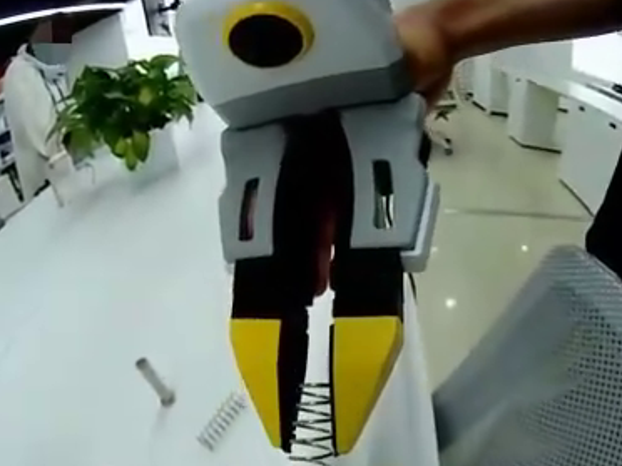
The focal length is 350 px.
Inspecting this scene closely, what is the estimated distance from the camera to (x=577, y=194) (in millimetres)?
2098

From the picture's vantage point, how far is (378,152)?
0.411ft

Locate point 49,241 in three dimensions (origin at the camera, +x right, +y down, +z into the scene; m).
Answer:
(-0.596, -0.018, 0.656)

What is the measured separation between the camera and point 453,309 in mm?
1420

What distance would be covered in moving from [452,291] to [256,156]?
155.6 centimetres

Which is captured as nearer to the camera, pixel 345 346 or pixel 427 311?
pixel 345 346

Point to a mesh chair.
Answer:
(591,448)

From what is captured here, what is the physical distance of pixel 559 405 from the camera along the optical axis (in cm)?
16.0

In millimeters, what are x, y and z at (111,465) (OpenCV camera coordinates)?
(-180, 191, 224)

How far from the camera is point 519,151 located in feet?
9.856

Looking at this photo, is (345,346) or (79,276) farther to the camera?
(79,276)

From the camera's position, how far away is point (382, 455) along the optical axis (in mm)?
221

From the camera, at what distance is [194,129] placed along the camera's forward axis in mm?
1235

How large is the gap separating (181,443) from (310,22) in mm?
300

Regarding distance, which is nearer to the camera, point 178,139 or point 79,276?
point 79,276

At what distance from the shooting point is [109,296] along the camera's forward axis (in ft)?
1.423

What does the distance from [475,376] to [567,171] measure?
2.790 meters

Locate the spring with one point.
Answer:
(311,458)

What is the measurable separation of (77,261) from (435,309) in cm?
134.3
